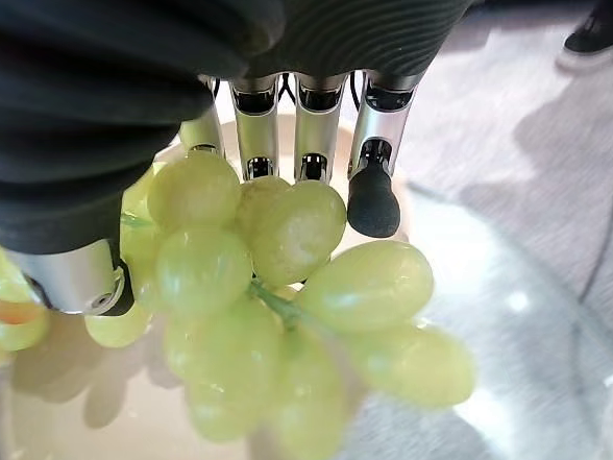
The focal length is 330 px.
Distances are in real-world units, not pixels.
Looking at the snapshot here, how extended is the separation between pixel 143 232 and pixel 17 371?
0.135 metres

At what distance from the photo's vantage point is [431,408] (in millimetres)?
109

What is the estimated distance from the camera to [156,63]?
4.7cm

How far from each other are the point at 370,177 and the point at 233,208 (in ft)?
0.163

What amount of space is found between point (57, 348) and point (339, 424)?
0.509 feet

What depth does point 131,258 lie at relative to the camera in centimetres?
9.5

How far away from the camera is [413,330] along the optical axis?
102 millimetres

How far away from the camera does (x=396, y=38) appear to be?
76 mm

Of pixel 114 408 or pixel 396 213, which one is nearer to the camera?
pixel 396 213

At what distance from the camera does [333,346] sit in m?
0.099

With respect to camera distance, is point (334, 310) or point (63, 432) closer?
point (334, 310)

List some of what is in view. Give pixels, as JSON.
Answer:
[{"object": "plate", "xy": [94, 442]}]

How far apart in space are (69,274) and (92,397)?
133 mm

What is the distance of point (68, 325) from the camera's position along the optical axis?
0.564 feet

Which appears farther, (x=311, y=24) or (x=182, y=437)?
(x=182, y=437)

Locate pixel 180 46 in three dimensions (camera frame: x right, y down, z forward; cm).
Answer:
(-1.8, -2.6, 4.7)

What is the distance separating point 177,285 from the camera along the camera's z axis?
79 mm

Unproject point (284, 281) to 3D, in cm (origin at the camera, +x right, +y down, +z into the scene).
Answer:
(-0.7, 1.6, 9.8)
